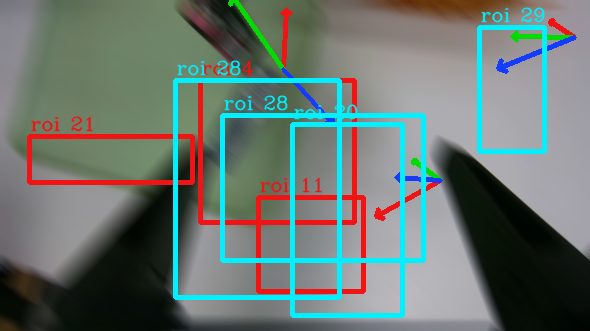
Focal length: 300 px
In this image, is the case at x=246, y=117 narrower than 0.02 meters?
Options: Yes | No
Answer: No
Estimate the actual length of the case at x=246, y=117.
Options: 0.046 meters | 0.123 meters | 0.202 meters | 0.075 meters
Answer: 0.123 meters
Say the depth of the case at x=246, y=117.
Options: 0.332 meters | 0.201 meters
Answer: 0.332 meters
